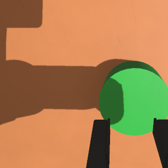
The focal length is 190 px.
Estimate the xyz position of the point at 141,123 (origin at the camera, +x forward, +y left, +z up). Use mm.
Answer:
(168, -51, -36)

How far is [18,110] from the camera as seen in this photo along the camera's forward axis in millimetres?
232

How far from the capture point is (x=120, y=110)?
0.169 m

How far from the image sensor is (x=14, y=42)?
210mm

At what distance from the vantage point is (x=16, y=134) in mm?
242

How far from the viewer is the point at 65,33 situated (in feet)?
0.645

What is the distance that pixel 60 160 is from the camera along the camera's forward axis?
241mm

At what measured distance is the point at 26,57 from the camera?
212 millimetres

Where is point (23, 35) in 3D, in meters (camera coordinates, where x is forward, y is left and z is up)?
(0.206, 0.059, 0.049)

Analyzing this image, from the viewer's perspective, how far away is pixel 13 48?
0.697 feet

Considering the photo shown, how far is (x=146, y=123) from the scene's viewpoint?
167 mm

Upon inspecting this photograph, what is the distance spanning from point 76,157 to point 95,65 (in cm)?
11.4

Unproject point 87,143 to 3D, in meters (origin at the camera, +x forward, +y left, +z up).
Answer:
(0.227, -0.005, -0.068)
